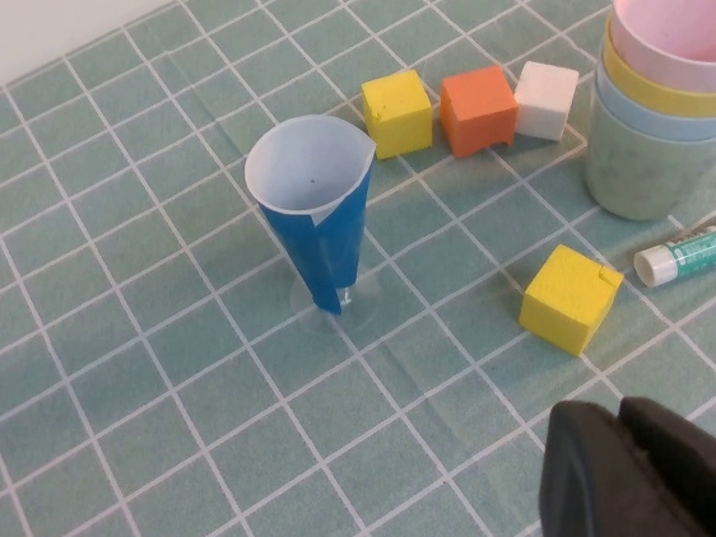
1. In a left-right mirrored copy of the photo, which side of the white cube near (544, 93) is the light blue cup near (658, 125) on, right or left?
left
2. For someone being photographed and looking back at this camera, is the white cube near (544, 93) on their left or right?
left
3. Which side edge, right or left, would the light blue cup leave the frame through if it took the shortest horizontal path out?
right
